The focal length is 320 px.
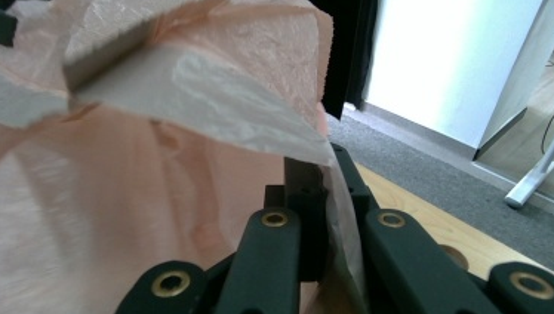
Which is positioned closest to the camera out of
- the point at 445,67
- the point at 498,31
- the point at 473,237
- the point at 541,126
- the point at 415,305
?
the point at 415,305

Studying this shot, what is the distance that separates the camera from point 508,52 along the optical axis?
1368 mm

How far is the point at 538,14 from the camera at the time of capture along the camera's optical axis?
1.255m

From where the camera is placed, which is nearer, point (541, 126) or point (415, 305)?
point (415, 305)

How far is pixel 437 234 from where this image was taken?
46.1 cm

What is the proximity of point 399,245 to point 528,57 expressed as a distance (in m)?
1.880

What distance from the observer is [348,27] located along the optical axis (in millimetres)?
1472

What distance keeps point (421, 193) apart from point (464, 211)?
0.186 metres

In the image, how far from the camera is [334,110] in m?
1.722

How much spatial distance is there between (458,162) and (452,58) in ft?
1.746

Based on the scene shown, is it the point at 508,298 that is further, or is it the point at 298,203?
the point at 298,203

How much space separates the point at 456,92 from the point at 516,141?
1.899ft

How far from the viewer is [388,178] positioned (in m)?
1.551

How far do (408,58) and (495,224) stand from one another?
0.907m

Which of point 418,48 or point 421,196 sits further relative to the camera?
point 418,48

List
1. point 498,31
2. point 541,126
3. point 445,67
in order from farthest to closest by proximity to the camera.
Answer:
1. point 541,126
2. point 445,67
3. point 498,31

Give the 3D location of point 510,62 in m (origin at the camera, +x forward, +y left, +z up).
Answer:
(1.382, -1.035, 0.418)

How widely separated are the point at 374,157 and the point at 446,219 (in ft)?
4.072

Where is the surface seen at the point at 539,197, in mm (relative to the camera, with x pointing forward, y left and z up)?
(1436, -1203, -186)

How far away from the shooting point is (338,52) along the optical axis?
61.28 inches

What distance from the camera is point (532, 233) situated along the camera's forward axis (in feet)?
4.180

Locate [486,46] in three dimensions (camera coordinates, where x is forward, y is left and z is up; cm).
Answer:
(141.1, -94.9, 50.0)

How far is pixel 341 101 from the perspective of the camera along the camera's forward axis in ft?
5.496
